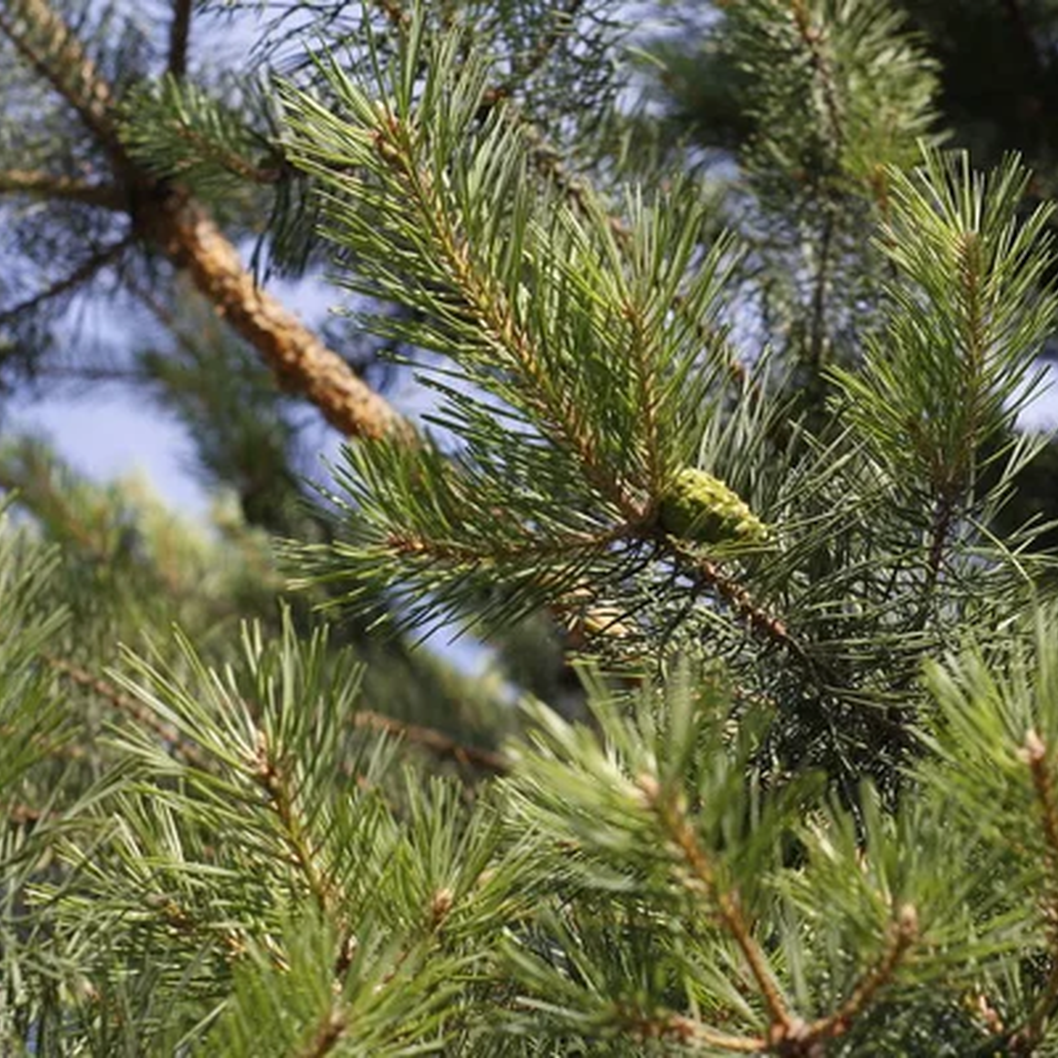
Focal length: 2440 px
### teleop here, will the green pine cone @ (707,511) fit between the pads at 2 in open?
Yes

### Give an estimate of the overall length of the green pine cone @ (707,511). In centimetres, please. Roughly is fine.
Approx. 4 cm

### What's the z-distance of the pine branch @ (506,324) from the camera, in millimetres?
Approx. 860 mm

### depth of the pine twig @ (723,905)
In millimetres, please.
Approx. 762 mm

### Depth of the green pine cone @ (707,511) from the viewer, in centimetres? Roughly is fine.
Approx. 87 cm

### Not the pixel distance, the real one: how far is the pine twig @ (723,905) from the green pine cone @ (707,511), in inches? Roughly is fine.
Approx. 7 in

